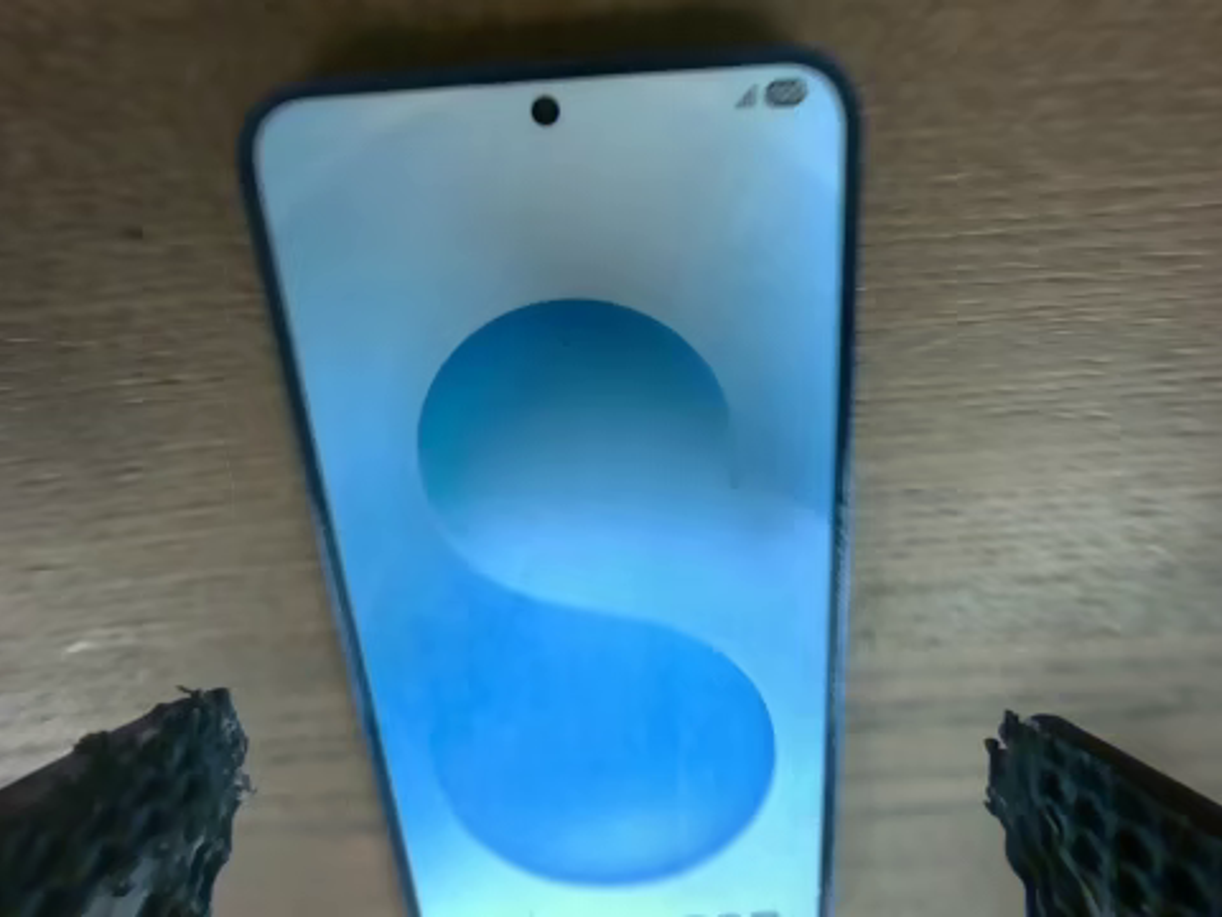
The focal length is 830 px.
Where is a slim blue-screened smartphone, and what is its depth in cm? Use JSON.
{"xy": [556, 238], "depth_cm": 10.2}
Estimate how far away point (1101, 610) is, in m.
0.136
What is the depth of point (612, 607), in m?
0.122
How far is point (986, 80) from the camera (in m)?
0.106
